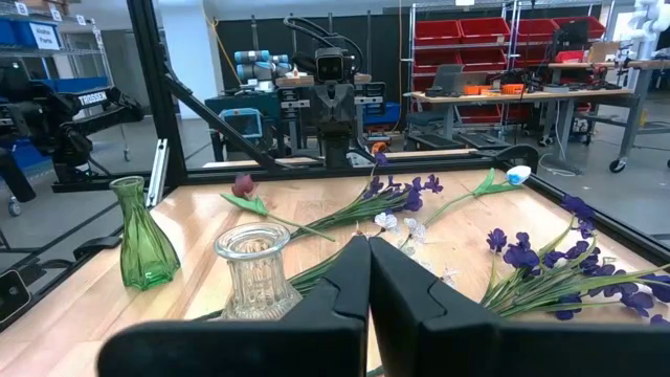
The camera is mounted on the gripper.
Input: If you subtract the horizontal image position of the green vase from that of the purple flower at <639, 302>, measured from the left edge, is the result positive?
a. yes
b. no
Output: a.
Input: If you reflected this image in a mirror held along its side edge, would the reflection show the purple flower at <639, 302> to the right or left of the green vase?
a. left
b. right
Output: a.
